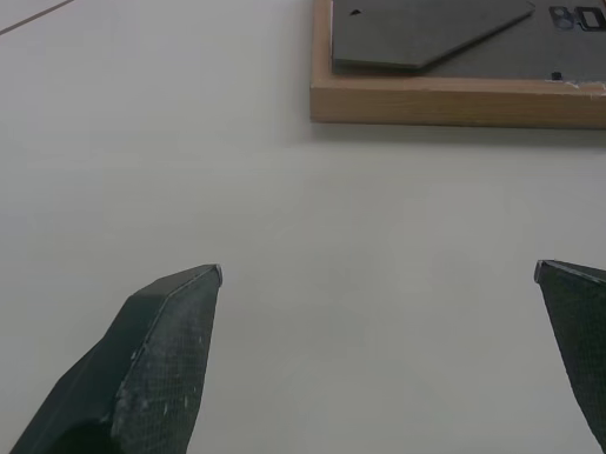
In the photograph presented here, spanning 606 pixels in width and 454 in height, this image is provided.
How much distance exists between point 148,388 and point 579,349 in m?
0.075

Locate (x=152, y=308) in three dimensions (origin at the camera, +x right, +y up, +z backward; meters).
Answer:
(-0.023, -0.012, -0.071)

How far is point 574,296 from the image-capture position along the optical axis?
0.275 feet

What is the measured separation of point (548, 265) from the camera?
0.094 m

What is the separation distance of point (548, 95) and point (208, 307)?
0.659ft

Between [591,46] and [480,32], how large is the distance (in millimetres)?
60

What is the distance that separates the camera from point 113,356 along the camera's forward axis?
2.48 inches

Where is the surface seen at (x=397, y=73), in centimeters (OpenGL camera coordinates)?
(4.6, 7.5, -22.5)

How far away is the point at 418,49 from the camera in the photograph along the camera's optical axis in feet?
0.743

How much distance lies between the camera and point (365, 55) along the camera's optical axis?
22.5 centimetres

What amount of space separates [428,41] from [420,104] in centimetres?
3.3

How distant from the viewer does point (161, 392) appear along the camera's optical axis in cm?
6.8

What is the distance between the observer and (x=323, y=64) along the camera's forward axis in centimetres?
23.0

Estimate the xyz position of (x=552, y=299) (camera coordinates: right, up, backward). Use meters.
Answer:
(0.052, -0.015, -0.093)

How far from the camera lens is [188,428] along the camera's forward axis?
0.079 m

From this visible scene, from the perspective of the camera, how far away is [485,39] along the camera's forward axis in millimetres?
239

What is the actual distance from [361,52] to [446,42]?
0.044 metres

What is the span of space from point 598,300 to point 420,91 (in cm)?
16.3
